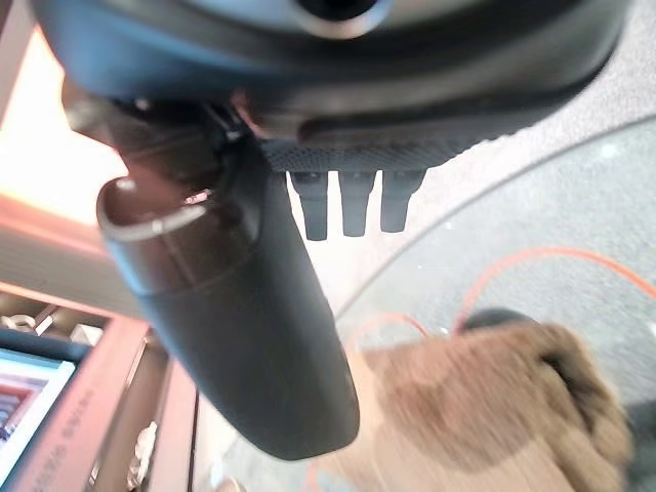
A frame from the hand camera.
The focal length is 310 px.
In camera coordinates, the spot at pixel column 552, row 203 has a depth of 565 mm.
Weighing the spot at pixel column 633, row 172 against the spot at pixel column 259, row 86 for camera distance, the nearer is the spot at pixel column 259, row 86.
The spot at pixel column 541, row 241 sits 558 mm from the camera.
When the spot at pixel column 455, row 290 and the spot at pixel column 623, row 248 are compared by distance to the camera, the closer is the spot at pixel column 623, row 248.
